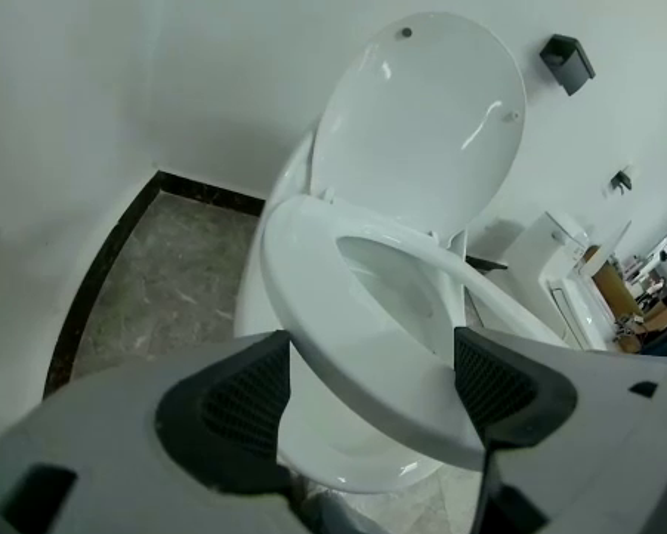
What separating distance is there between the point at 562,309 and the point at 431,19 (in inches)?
41.24

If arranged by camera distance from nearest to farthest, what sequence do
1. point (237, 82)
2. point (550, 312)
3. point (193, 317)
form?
point (237, 82), point (193, 317), point (550, 312)

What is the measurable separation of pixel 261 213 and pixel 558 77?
3.807 ft

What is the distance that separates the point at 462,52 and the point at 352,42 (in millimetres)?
324

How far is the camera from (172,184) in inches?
28.89

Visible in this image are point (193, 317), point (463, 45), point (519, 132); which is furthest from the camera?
point (193, 317)

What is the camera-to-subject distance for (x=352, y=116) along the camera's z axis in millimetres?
297

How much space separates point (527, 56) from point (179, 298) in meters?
1.271

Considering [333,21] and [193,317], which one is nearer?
[333,21]

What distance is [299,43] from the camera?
39.0cm

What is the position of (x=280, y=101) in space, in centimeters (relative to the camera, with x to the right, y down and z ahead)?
(-16.7, -45.2, 52.0)

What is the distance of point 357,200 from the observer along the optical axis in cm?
39.8

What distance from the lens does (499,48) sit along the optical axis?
192 millimetres

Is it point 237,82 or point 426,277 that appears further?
point 237,82

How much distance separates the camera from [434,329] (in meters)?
0.413

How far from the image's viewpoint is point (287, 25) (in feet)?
1.154

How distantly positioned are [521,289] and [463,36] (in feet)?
3.356

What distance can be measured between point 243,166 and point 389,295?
0.624 m

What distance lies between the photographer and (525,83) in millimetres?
396

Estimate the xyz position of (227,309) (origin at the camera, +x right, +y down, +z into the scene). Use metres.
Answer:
(-0.308, 0.129, 0.643)

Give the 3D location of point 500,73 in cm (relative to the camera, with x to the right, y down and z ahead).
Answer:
(27.6, -32.1, 22.1)

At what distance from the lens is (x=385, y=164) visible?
0.354 meters

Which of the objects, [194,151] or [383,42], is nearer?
[383,42]
